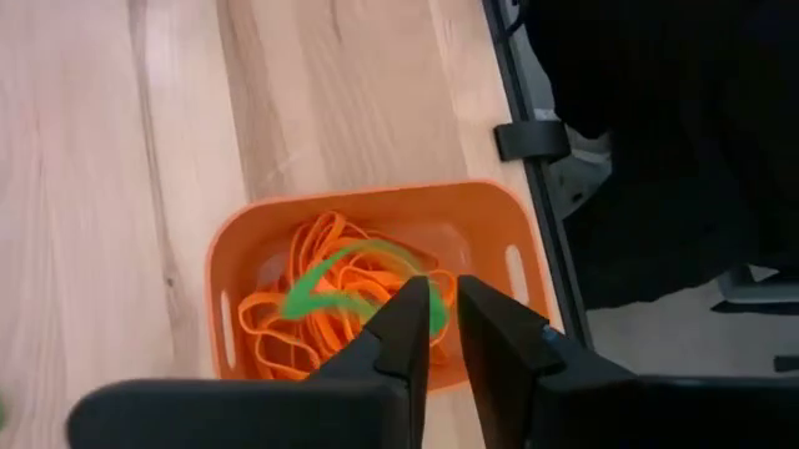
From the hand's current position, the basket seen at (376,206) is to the left.
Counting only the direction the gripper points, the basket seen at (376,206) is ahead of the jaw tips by 9.9 cm.
